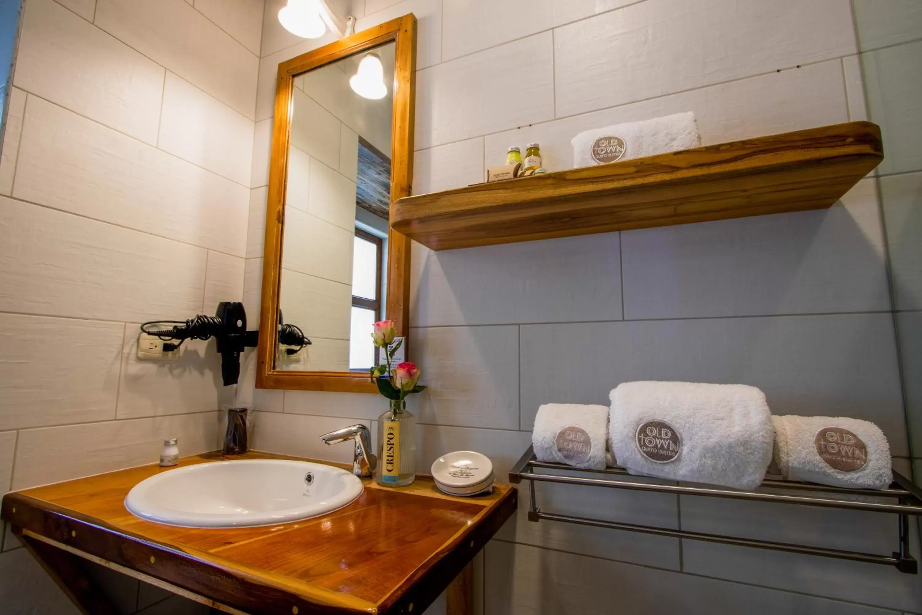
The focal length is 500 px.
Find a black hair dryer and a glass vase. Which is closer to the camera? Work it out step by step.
Black hair dryer: at (232, 338), depth ≈ 133.3 cm
Glass vase: at (396, 446), depth ≈ 105.5 cm
Compare the depths: 105.5 < 133.3
Answer: glass vase
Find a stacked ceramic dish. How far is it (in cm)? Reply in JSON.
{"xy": [464, 473], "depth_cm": 100.3}
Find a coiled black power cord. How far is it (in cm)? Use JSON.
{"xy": [184, 328], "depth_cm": 125.4}
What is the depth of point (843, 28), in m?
0.922
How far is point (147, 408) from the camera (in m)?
1.217
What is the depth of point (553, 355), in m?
1.052
